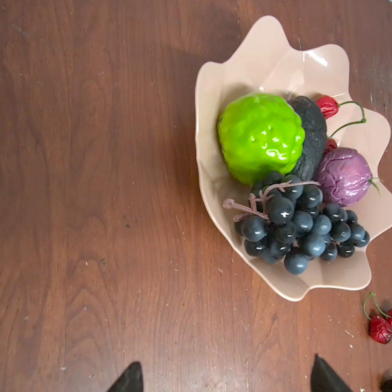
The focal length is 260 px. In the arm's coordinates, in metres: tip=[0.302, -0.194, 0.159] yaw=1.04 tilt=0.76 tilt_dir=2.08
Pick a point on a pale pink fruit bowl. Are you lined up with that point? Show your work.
Pale pink fruit bowl: pixel (268, 38)
Where the gripper would land if it went straight down: (153, 314)
Offset right in the image ≈ 0.090 m
Offset up in the image ≈ 0.251 m
Image right, in the arm's axes = (cos(yaw), sin(yaw)) = (cos(1.04), sin(1.04)) = (0.506, 0.862)
Image up, in the arm's axes = (-sin(yaw), cos(yaw)) = (-0.862, 0.506)
Move = offset right × image right + offset up × image up = 0.090 × (0.506, 0.862) + 0.251 × (-0.862, 0.506) = (-0.171, 0.205) m
Goal = tip + move = (0.302, -0.194) + (-0.171, 0.205) = (0.131, 0.011) m
Length of the move = √((-0.171)² + 0.205²) = 0.267 m
Lined up (within 0.02 m)? 0.267 ≥ 0.02, so no
